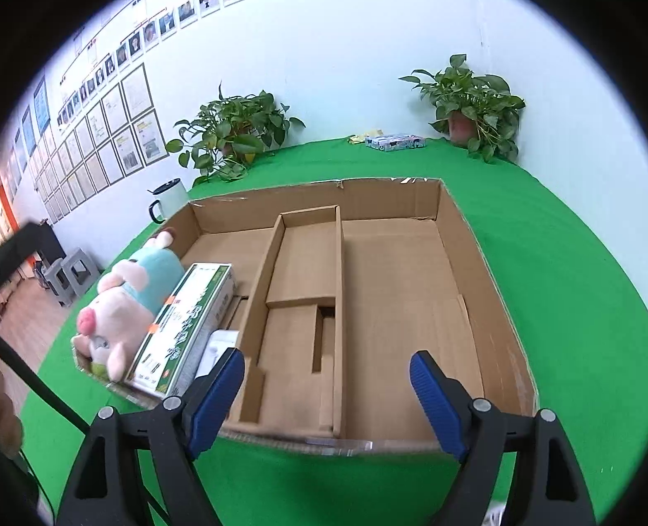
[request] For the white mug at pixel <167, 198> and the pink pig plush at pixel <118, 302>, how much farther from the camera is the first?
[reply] Something like 30.0 centimeters.
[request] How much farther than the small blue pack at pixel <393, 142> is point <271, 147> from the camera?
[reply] Around 26.0 centimeters, I think.
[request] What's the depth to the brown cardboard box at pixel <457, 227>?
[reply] It's about 26.0 centimeters away.
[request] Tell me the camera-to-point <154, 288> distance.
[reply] 23.1 centimeters or so.
